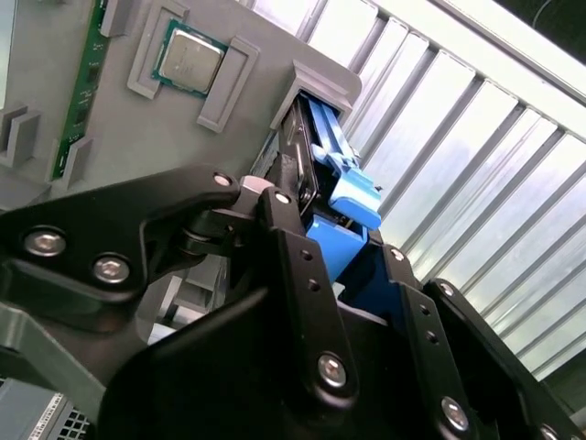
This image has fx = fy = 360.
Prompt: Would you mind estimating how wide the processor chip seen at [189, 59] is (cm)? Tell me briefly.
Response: The processor chip seen at [189, 59] measures 3.5 centimeters across.

